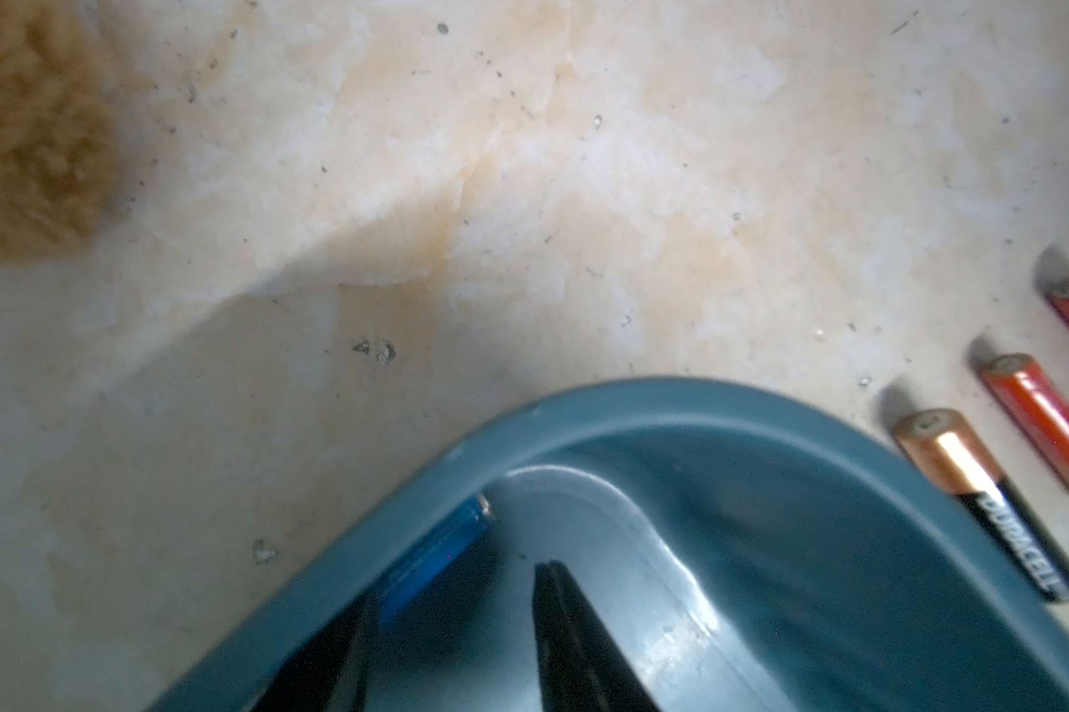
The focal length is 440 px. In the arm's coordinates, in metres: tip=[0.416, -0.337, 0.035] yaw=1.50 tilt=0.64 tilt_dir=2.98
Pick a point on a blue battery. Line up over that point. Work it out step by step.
Blue battery: pixel (433, 560)
Spot straight below the gripper: (466, 564)
Offset right in the image ≈ -0.008 m
Offset up in the image ≈ 0.001 m
Image right, in the arm's axes = (cos(yaw), sin(yaw)) = (cos(1.50), sin(1.50)) = (0.071, 0.997)
Image up, in the arm's axes = (-sin(yaw), cos(yaw)) = (-0.997, 0.071)
Move = offset right · image right + offset up · image up = -0.008 · (0.071, 0.997) + 0.001 · (-0.997, 0.071) = (-0.002, -0.008) m
New position = tip + move = (0.416, -0.337) + (-0.002, -0.008) = (0.414, -0.345) m
Length of the move = √((-0.002)² + (-0.008)²) = 0.008 m
Lined up to begin with (within 0.02 m)? 0.008 < 0.02, so yes
